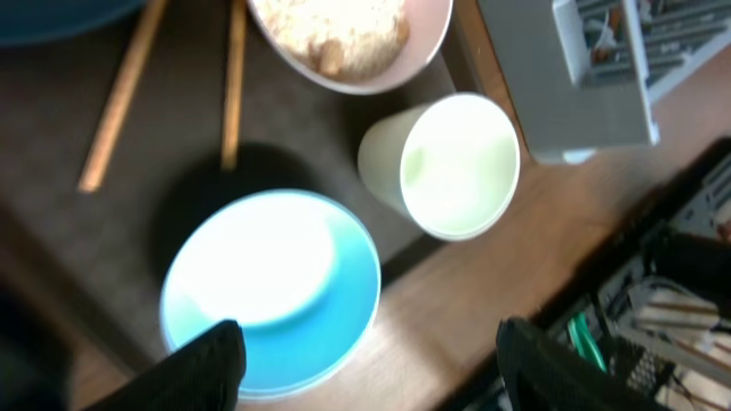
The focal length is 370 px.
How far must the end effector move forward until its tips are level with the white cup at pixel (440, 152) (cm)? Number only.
17.7
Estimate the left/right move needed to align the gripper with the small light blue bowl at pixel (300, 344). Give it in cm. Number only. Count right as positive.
-4.3
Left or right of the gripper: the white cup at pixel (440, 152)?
right
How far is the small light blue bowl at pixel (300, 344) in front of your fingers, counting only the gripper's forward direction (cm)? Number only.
10.6
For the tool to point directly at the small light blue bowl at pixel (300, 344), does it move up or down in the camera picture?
down
